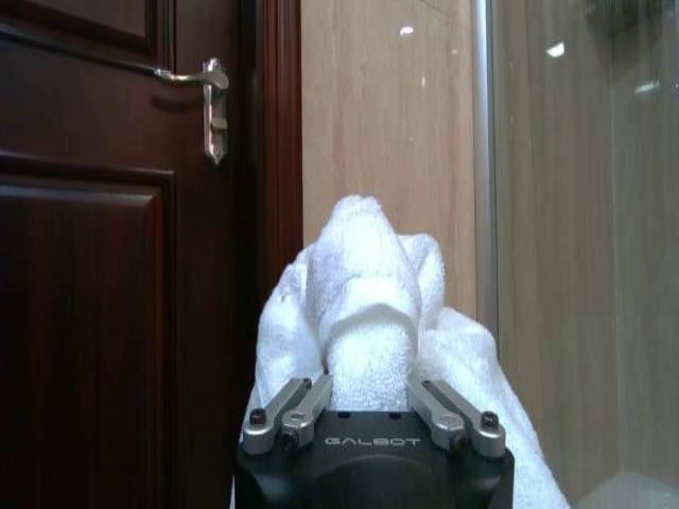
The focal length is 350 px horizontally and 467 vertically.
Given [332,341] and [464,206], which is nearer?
[332,341]

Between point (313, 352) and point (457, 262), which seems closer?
point (313, 352)

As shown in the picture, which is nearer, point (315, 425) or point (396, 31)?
point (315, 425)

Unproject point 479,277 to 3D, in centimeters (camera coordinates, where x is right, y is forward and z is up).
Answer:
(34.1, 86.5, -3.9)

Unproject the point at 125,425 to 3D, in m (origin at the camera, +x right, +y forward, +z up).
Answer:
(-0.356, 0.562, -0.209)

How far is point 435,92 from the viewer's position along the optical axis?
0.812 m

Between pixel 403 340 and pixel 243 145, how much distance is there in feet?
1.775

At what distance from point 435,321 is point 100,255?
551mm

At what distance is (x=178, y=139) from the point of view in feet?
1.988

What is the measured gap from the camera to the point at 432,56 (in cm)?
80.9

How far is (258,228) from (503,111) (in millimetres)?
650

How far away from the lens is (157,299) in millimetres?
587

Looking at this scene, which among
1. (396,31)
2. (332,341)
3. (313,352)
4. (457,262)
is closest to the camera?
(332,341)

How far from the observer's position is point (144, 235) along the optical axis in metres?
0.578

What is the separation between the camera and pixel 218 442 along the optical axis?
24.67 inches

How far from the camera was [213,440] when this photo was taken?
0.625 metres

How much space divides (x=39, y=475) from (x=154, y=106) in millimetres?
459

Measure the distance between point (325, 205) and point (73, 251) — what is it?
0.404 m

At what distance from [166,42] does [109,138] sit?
0.520ft

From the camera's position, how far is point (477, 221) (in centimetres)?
87.0

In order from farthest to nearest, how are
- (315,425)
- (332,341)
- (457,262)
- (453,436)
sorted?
(457,262) > (332,341) > (315,425) > (453,436)

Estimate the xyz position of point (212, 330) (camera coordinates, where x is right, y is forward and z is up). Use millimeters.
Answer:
(-238, 628, -101)

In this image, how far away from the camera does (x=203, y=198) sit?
62.5cm
